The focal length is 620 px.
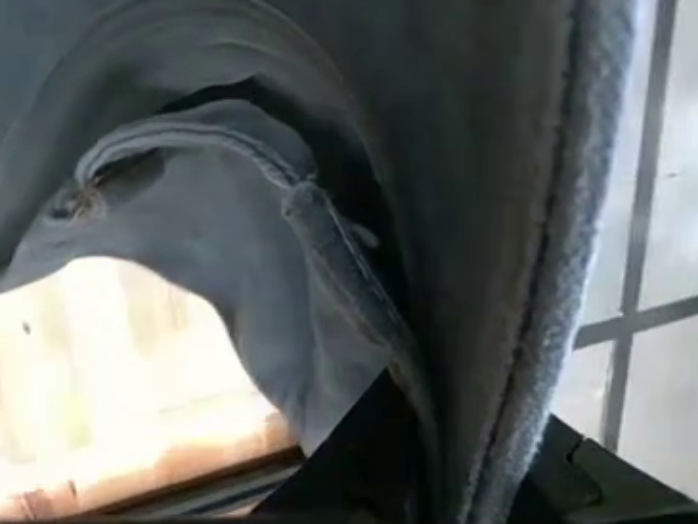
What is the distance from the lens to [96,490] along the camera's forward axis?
1.227ft

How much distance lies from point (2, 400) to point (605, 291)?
185.0 cm

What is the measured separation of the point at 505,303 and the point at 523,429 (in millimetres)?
14

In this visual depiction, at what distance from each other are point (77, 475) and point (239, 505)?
0.326 ft

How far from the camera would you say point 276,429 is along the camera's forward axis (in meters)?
0.415

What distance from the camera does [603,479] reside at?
0.204ft

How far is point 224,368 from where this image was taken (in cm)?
38.6

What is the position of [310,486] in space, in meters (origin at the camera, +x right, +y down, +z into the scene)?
(-0.004, 0.023, 0.063)

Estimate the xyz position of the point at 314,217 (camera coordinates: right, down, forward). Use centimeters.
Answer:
(-0.5, -0.6, 9.0)

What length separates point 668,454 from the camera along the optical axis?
7.673ft

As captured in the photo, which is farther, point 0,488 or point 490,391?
point 0,488

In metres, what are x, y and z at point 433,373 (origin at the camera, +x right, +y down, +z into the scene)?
(0.011, 0.015, 0.080)

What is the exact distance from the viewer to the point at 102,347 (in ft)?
1.151

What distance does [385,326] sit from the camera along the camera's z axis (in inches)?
3.36

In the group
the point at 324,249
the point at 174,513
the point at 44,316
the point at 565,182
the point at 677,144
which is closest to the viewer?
the point at 565,182

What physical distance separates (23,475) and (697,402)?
8.317 ft

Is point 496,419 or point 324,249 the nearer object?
point 496,419

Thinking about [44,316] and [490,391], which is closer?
[490,391]

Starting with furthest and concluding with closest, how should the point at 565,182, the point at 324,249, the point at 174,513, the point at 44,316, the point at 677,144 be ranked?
the point at 677,144 > the point at 174,513 > the point at 44,316 > the point at 324,249 > the point at 565,182

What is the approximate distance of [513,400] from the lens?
0.209 feet

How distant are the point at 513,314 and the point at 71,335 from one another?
326mm

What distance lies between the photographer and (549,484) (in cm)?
6.2

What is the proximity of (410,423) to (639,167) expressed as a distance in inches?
76.23
